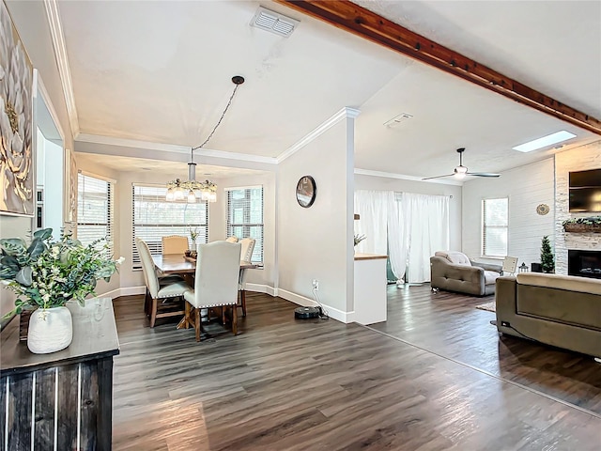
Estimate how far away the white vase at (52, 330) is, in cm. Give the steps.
Edges: (49, 308), (49, 353)
Physical size ≈ 16.8 cm
Size in pixels = 353 - 308 = 45 px
Focal length ≈ 320 px
Depth = focal length * physical size / size in pixels = 320 * 16.8 / 45 = 119.5 cm
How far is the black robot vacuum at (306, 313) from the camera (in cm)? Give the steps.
Edges: (294, 312), (321, 312)
Physical size ≈ 37.8 cm
Size in pixels = 321 - 294 = 27 px
Depth = focal length * physical size / size in pixels = 320 * 37.8 / 27 = 448.0 cm
